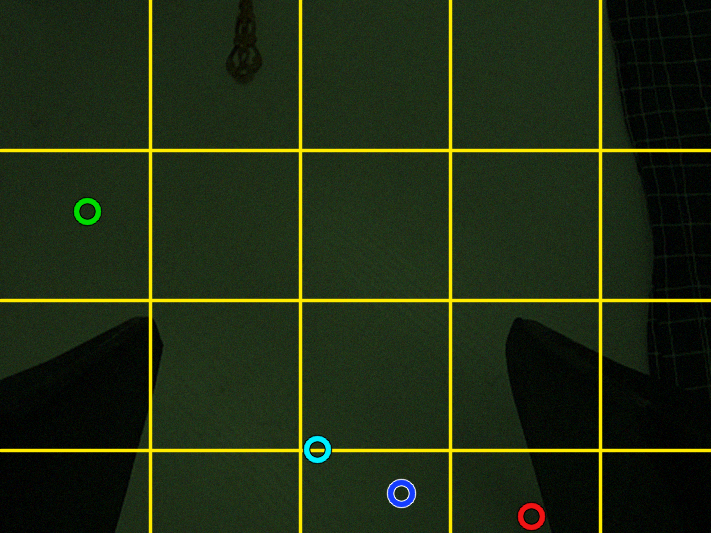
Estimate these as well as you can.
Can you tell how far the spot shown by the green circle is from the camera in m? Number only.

0.381

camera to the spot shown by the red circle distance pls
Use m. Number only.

0.295

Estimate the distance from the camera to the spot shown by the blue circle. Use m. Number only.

0.307

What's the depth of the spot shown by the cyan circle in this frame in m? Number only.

0.319

